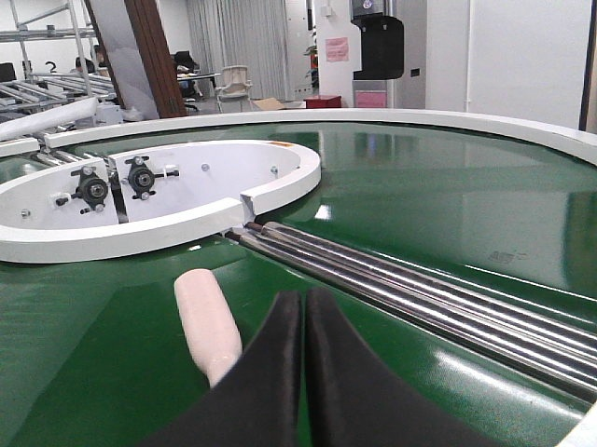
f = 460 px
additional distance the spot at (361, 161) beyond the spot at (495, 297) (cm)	57.5
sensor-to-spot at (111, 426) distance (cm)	34.4
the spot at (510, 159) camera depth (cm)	93.8
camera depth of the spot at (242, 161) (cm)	114.2
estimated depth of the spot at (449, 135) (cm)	121.9
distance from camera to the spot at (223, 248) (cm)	63.4
